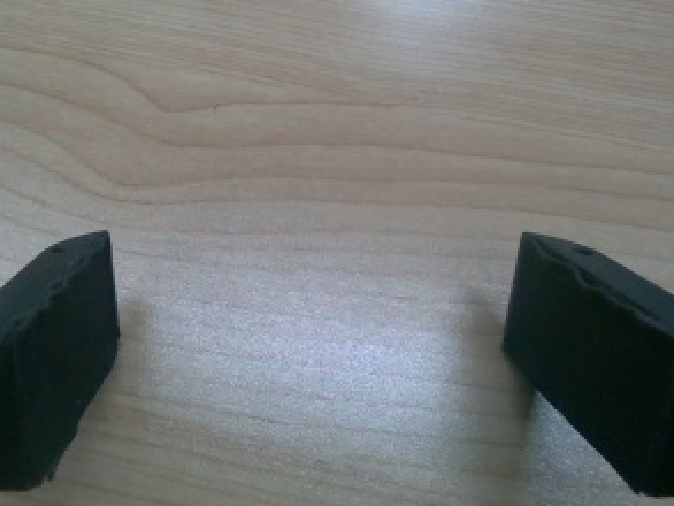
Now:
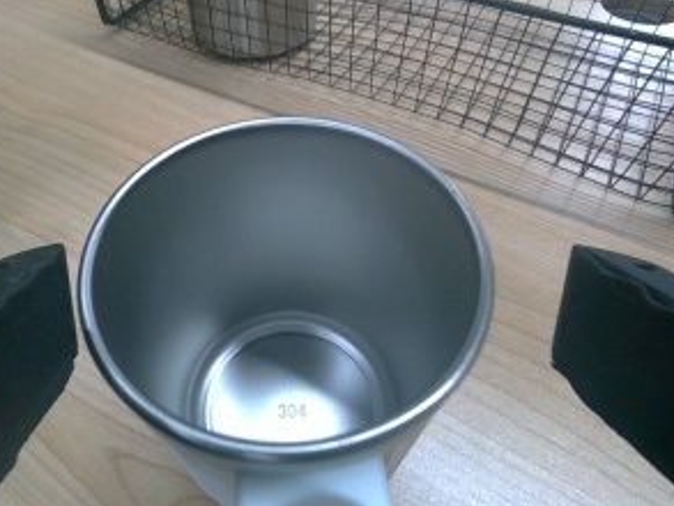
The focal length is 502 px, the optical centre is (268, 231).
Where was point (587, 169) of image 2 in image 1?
out of view
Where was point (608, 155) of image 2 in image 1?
out of view
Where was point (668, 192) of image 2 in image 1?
out of view
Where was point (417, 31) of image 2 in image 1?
out of view
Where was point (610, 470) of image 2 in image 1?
[21, 211]
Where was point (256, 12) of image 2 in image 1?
out of view
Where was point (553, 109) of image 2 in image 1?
out of view
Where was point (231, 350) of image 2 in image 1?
out of view
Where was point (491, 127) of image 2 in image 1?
out of view
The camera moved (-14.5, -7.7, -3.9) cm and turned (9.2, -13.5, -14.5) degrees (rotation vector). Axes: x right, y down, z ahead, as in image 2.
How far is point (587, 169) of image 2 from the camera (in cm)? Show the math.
Match in image 1: out of view, so can't triangulate
Depth by eye ≈ 24.9 cm
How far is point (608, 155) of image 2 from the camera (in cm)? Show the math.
Match in image 1: out of view, so can't triangulate
Depth by eye ≈ 25.8 cm
